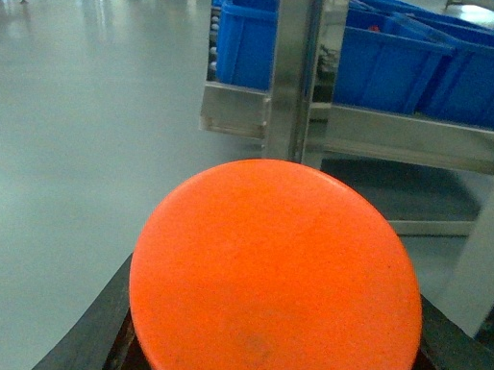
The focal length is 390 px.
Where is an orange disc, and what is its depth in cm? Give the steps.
Pixel: (272, 280)
Edges: (131, 272), (413, 272)
Span in the image = 413 - 131 = 282 px
Actual span ≈ 4.9 cm
Distance = focal length × actual span / span in the image = 390 × 4.9 / 282 = 6.8 cm
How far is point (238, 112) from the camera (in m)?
0.82
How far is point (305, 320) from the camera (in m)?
0.06
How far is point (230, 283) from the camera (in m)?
0.06
